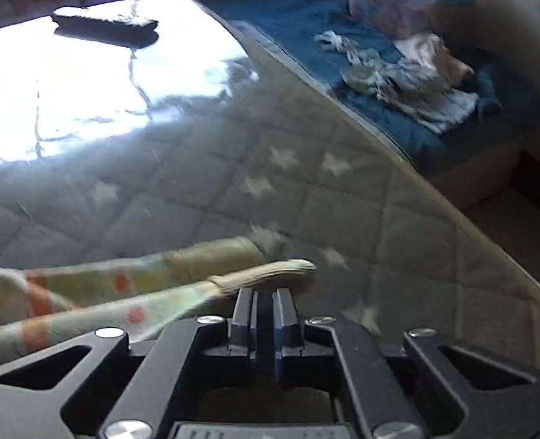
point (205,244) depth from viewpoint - 25.7 cm
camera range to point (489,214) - 131.1 cm
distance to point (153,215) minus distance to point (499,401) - 21.9 cm
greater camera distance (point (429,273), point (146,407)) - Point (429,273)
